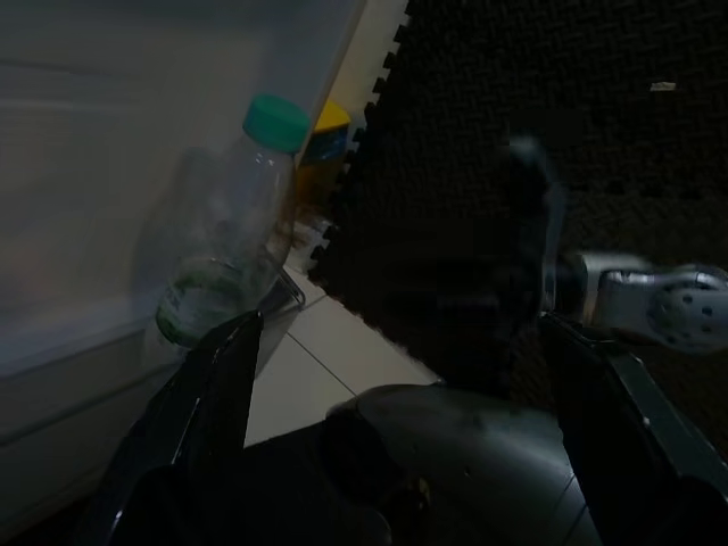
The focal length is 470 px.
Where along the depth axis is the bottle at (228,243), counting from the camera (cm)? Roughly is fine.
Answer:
29
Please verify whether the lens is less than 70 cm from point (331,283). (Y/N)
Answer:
N
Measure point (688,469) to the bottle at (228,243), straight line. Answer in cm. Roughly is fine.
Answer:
26
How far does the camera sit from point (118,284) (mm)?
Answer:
323
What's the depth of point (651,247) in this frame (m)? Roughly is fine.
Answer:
0.78
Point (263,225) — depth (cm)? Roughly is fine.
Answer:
28
